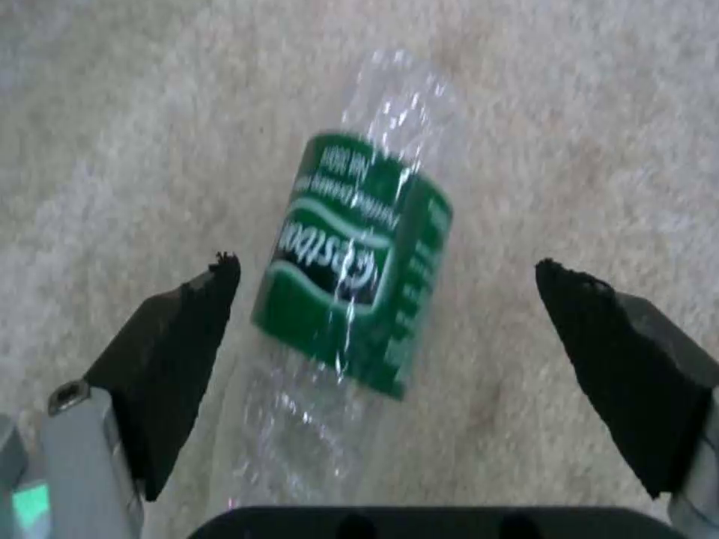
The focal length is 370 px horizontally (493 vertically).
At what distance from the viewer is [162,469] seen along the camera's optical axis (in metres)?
0.079

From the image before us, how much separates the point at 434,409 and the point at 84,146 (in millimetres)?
185

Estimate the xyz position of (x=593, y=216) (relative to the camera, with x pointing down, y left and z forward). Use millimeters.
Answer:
(-21, -121, 188)

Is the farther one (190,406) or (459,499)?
(459,499)

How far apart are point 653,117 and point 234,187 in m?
0.229

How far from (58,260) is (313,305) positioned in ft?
0.415

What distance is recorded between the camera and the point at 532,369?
170 millimetres

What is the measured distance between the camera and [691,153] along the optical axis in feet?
0.662

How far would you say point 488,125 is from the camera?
0.630 ft

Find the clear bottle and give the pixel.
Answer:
[352, 263]

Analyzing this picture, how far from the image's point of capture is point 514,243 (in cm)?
18.1

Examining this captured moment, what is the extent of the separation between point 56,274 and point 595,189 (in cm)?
26.1

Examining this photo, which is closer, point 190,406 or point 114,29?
point 190,406

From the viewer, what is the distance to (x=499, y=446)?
16.2 centimetres

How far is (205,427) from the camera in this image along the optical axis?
0.153 meters

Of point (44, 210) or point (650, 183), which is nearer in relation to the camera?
point (44, 210)

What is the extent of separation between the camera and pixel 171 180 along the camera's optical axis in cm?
17.0

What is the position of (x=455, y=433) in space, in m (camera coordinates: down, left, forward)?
(0.055, -0.042, 0.162)
